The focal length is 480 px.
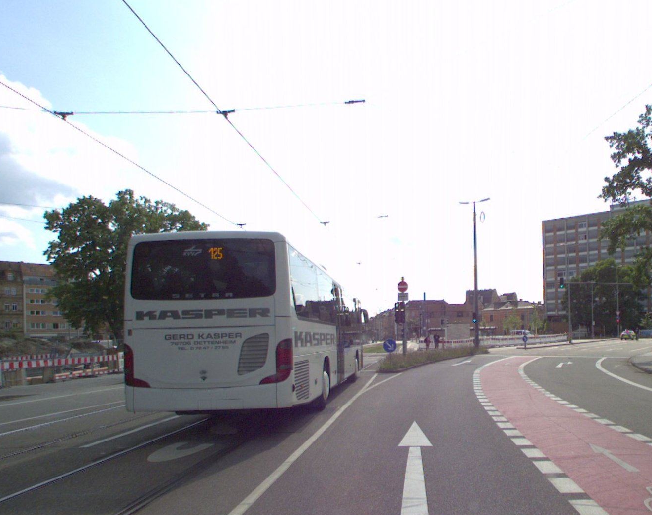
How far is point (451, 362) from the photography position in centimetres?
2564

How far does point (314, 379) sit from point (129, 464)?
11.3ft

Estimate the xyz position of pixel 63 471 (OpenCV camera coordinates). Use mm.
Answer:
(-3030, 2533, 6052)

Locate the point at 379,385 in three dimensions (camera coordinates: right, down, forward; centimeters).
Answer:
(177, 410, 1517)

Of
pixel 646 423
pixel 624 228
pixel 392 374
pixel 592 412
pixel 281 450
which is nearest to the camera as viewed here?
pixel 281 450

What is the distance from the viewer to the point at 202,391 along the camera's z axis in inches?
291

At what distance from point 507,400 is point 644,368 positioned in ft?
42.2

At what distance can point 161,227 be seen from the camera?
742cm

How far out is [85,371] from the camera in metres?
28.4

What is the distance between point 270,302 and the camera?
24.6 feet

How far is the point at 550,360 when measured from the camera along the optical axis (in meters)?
26.2

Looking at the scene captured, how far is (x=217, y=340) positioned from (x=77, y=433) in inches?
128

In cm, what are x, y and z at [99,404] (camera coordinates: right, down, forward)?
(-555, 374, 1297)

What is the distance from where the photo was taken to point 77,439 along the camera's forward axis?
26.5 ft

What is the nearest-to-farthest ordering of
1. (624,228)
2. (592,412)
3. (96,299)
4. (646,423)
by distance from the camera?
(646,423)
(592,412)
(624,228)
(96,299)

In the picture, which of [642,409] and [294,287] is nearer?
[294,287]

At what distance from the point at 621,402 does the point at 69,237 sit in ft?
213

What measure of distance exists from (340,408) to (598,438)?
546 cm

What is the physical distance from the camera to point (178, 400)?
24.4 ft

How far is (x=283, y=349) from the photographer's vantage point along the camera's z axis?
295 inches

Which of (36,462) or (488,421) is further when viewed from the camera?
(488,421)

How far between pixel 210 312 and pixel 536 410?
6526 millimetres

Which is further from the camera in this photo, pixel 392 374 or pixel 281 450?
pixel 392 374
